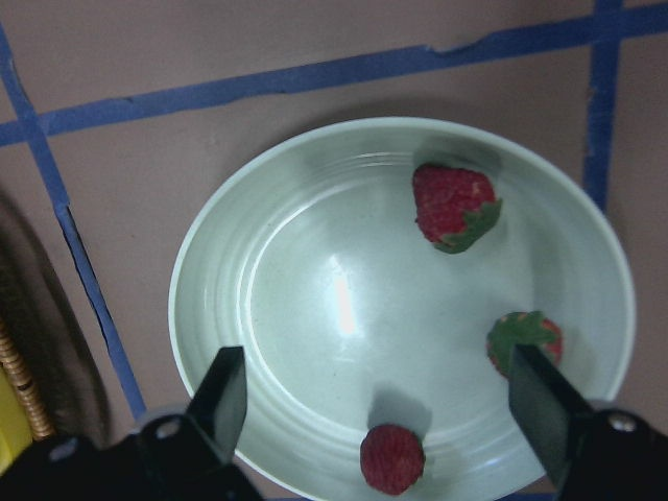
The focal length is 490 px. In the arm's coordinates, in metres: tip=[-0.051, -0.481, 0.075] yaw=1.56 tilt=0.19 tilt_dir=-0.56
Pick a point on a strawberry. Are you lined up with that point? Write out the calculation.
Strawberry: pixel (457, 204)
Where the gripper would land: (385, 283)
Gap right in the image: about 0.027 m
Gap up in the image: about 0.044 m
Image right, in the arm's axes = (cos(yaw), sin(yaw)) = (cos(1.56), sin(1.56)) = (0.011, 1.000)
Image up, in the arm's axes = (-sin(yaw), cos(yaw)) = (-1.000, 0.011)
Move = gap right * image right + gap up * image up = 0.027 * (0.011, 1.000) + 0.044 * (-1.000, 0.011) = (-0.044, 0.027) m
Target = tip + move = (-0.051, -0.481) + (-0.044, 0.027) = (-0.095, -0.454) m
Distance to move = sqrt((-0.044)^2 + 0.027^2) = 0.052 m
Lined up (within 0.02 m)? 0.052 >= 0.02, so no
